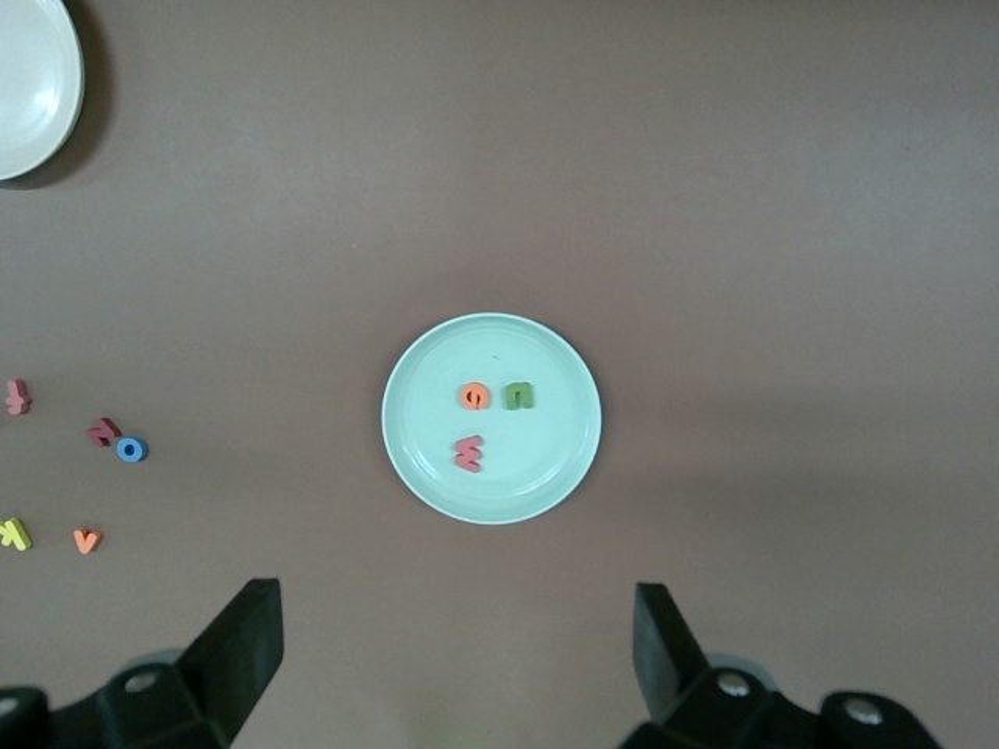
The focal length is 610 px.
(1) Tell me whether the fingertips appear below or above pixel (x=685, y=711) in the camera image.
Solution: The fingertips appear above pixel (x=685, y=711) in the camera image.
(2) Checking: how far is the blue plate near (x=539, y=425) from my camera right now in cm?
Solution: Somewhere near 56.7 cm.
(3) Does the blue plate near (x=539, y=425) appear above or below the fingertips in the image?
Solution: The blue plate near (x=539, y=425) appears above the fingertips in the image.
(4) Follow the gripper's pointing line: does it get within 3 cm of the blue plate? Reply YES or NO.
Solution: NO.
